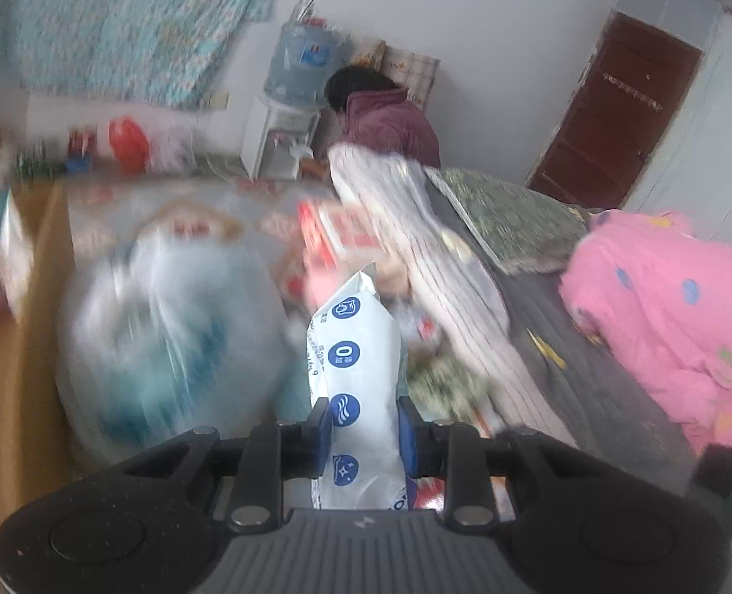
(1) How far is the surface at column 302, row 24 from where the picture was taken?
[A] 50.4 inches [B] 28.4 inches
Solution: [A] 50.4 inches
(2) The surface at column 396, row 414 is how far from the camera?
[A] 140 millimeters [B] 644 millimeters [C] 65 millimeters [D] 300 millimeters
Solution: [A] 140 millimeters
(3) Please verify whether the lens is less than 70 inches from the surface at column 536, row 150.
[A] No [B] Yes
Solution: [A] No
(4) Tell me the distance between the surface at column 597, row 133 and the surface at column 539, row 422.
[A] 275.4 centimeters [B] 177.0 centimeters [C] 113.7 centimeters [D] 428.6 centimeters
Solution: [A] 275.4 centimeters
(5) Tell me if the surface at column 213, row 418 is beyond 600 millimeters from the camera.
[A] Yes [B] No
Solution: [B] No
